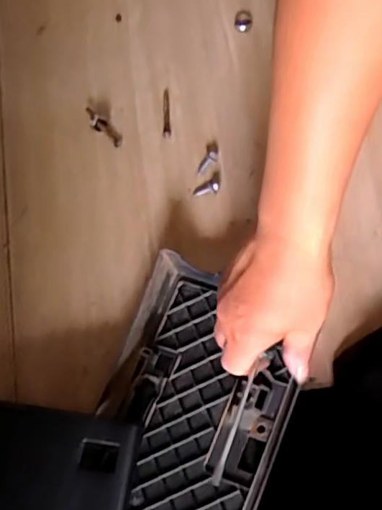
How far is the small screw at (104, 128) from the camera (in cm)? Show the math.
Endpoints: (85, 110), (122, 139)
Real span ≈ 5.0 cm
Span in pixels = sqrt((122 - 85)^2 + (139 - 110)^2) = 47 px
Focal length ≈ 570 px
Distance from the camera = focal length * real span / span in pixels = 570 * 5.0 / 47 = 60.6 cm
